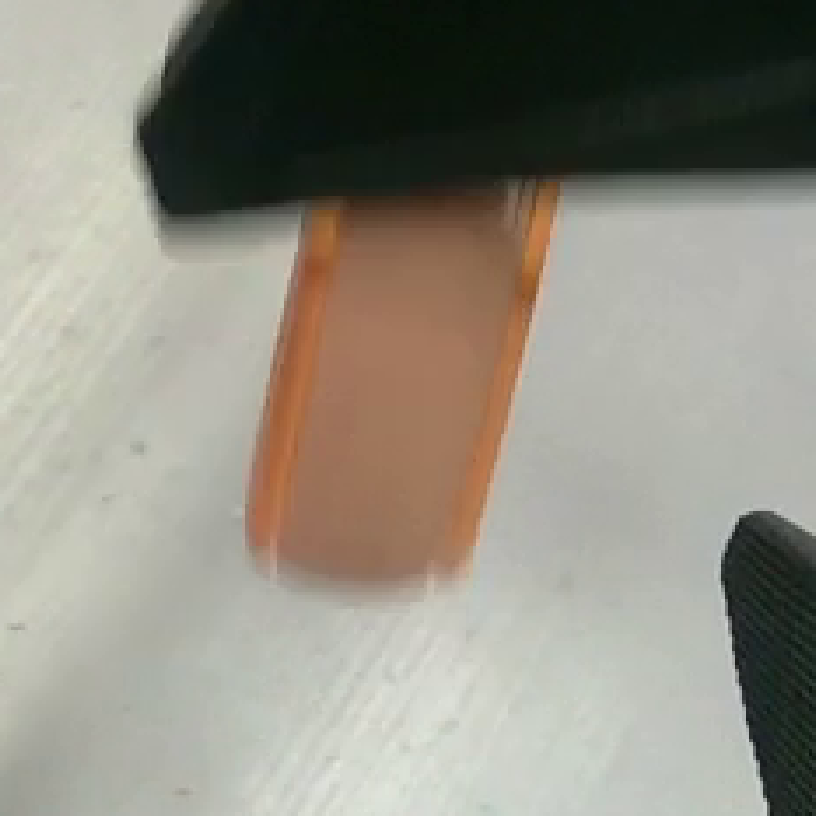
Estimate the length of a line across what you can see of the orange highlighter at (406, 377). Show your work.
Real size ≈ 2.6 cm
Edges: (279, 352), (513, 398)
Size in the image = sqrt((513 - 279)^2 + (398 - 352)^2) = 238 px
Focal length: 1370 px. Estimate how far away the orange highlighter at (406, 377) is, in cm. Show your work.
Depth = focal length * real size / size in the image = 1370 * 2.6 / 238 = 15.0 cm
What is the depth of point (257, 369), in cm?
32.6
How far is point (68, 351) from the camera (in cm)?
31.6
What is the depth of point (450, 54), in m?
0.12
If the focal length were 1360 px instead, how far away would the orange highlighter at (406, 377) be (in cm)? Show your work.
Depth = focal length * real size / size in the image = 1360 * 2.6 / 238 = 14.9 cm
